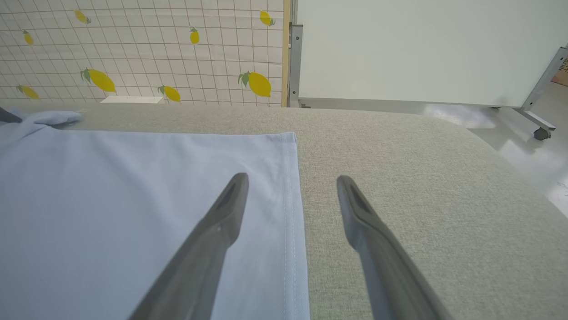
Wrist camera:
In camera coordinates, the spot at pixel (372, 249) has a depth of 7.2 centimetres.
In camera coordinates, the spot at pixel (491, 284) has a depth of 15.5 centimetres.
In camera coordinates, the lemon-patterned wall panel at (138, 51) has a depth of 75.2 centimetres.
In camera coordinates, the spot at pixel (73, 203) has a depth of 19.1 centimetres.
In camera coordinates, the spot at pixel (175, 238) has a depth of 17.0 centimetres.
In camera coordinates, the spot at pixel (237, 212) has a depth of 8.7 centimetres.
